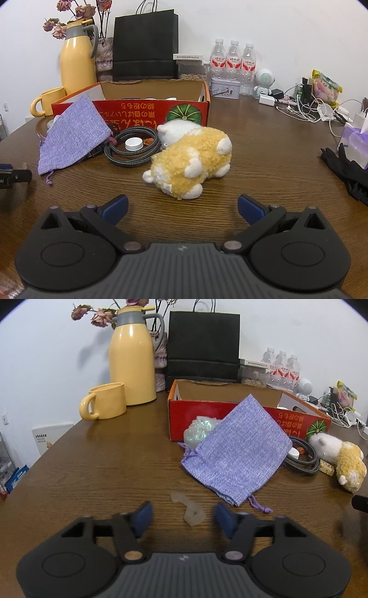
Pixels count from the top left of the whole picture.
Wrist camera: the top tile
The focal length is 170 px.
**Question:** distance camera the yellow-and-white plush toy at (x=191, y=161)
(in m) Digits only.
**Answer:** 0.162

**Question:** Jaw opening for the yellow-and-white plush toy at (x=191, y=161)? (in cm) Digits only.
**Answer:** 8.0

